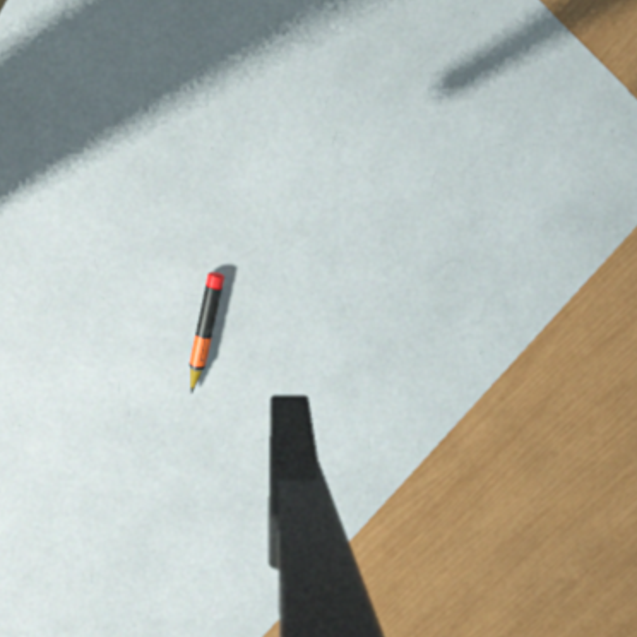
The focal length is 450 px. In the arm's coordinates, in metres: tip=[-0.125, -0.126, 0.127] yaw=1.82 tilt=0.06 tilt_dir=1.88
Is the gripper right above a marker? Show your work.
Marker: at (206, 326)
Where the gripper would land: (187, 263)
Gap right in the picture ≈ 0.011 m
Gap up in the picture ≈ -0.040 m
Picture right, in the arm's axes = (cos(yaw), sin(yaw)) = (cos(1.82), sin(1.82)) = (-0.247, 0.969)
Picture up, in the arm's axes = (-sin(yaw), cos(yaw)) = (-0.969, -0.247)
Move = gap right * picture right + gap up * picture up = 0.011 * (-0.247, 0.969) + (-0.040) * (-0.969, -0.247) = (0.036, 0.021) m
New position = tip + move = (-0.125, -0.126) + (0.036, 0.021) = (-0.089, -0.105) m
Distance to move = sqrt(0.036^2 + 0.021^2) = 0.042 m
Lined up (within 0.02 m)? 0.042 >= 0.02, so no
